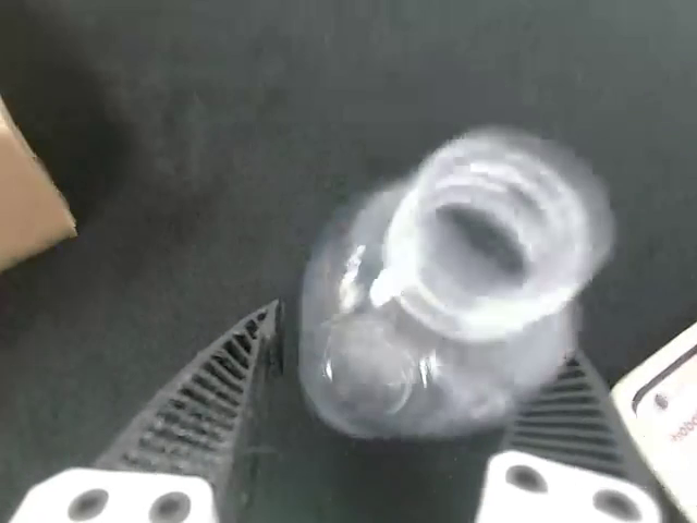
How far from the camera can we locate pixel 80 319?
0.148 m

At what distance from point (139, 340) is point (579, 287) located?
0.146 m

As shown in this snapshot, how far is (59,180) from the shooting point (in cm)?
16.5

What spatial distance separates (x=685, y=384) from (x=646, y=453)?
2.9 cm

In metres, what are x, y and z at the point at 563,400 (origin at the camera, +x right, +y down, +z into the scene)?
(0.043, 0.028, 0.096)

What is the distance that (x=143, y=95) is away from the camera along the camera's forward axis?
7.21 inches

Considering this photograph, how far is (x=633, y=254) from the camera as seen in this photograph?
181 millimetres

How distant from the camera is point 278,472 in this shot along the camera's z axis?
13.8cm

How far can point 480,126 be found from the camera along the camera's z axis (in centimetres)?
19.7

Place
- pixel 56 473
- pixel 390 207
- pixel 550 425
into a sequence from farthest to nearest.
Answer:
pixel 390 207
pixel 56 473
pixel 550 425

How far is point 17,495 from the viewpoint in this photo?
127mm

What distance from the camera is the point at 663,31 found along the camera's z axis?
0.766 feet

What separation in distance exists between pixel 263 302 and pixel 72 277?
58mm

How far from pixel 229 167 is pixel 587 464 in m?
0.140

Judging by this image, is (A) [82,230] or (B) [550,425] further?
(A) [82,230]

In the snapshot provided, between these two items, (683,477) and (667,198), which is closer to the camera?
(683,477)

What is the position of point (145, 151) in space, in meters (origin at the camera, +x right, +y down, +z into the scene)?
(-0.069, -0.037, 0.174)

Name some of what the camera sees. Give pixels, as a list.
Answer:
- uncapped bottle [468,239]
